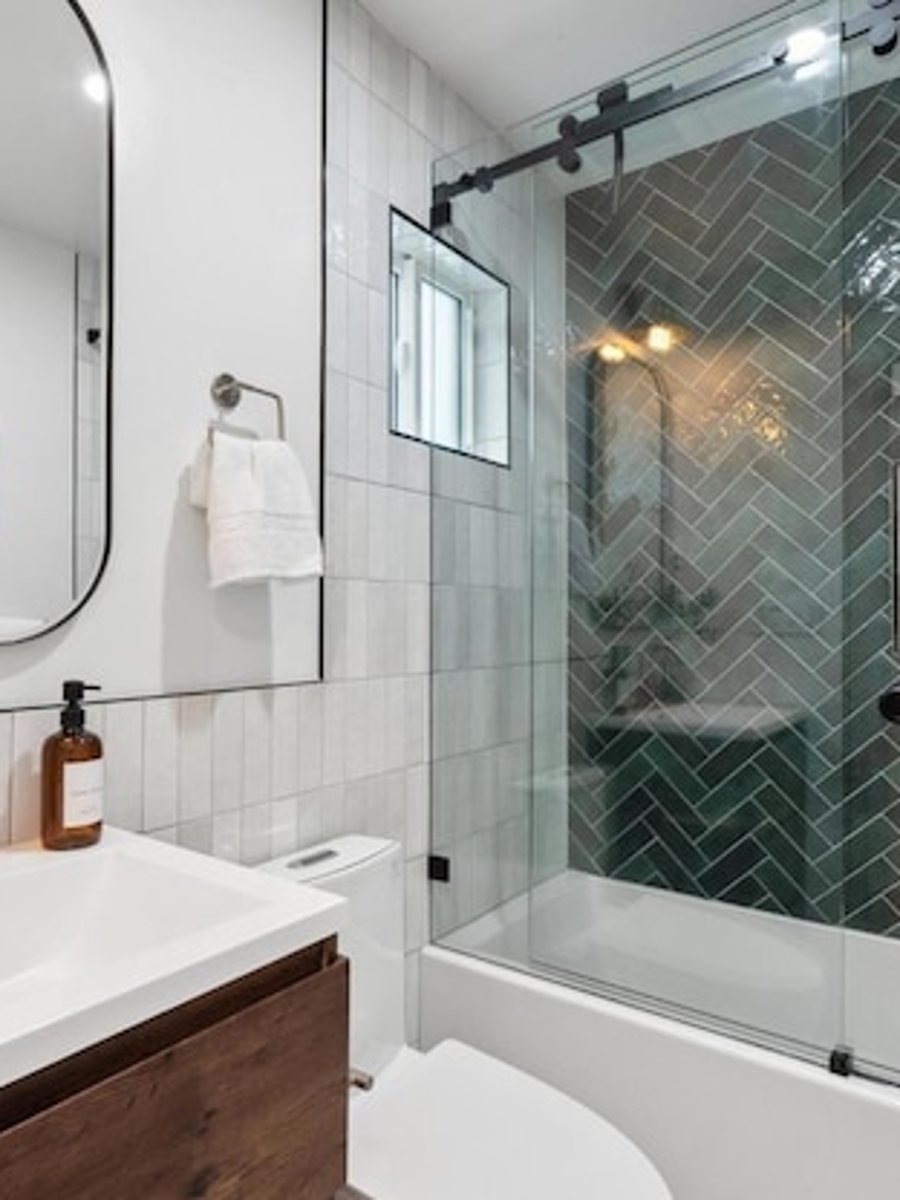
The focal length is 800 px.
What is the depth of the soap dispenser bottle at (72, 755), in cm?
105.2
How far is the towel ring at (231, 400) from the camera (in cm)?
138.4
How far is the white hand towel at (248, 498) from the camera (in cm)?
131.4
